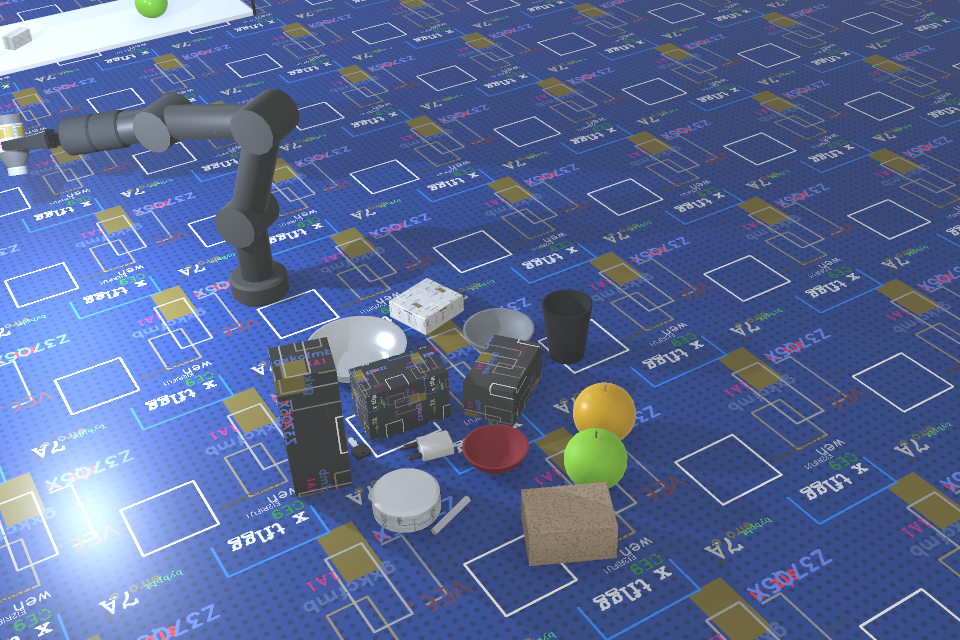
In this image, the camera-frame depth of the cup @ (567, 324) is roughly 5.3ft.
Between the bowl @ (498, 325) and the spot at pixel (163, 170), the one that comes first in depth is the bowl @ (498, 325).
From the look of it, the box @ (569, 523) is 4.4ft from the camera.
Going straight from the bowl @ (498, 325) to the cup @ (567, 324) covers 0.5ft.
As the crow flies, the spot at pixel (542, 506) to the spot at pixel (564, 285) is 1.8ft.
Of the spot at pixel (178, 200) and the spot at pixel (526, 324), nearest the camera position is the spot at pixel (526, 324).
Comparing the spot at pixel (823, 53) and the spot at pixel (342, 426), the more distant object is the spot at pixel (823, 53).
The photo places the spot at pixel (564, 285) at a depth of 6.0ft.
